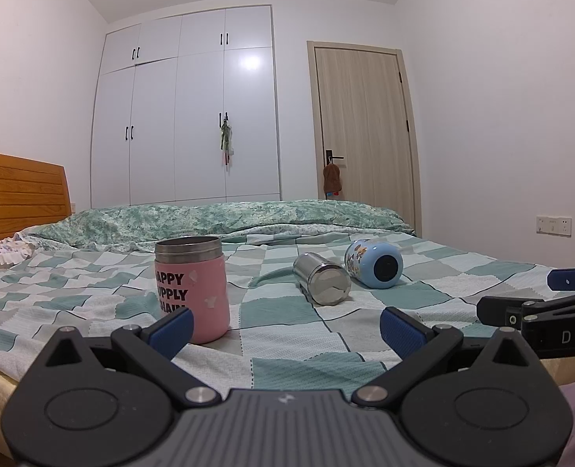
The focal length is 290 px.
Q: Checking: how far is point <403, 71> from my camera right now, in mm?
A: 2337 millimeters.
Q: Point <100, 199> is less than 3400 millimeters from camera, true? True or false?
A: True.
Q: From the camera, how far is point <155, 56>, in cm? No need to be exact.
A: 217 centimeters.
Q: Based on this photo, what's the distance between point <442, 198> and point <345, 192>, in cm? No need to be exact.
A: 82 centimeters.
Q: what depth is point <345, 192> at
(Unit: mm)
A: 2386 millimeters.
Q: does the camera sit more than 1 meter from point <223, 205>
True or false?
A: True.
